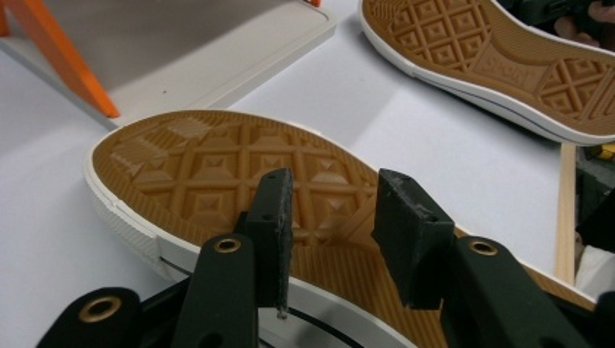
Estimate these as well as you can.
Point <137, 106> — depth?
200 millimetres
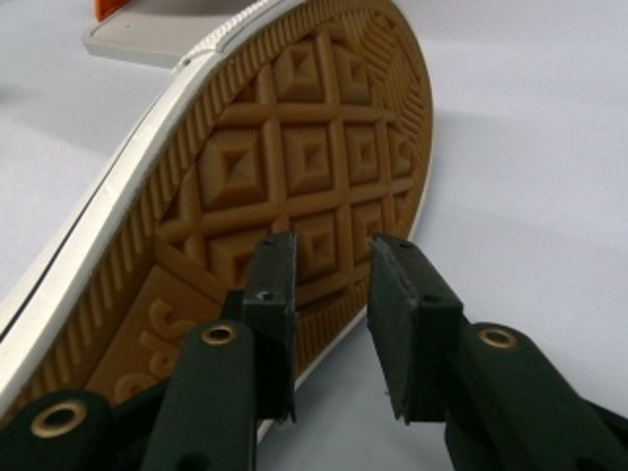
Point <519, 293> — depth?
146 millimetres
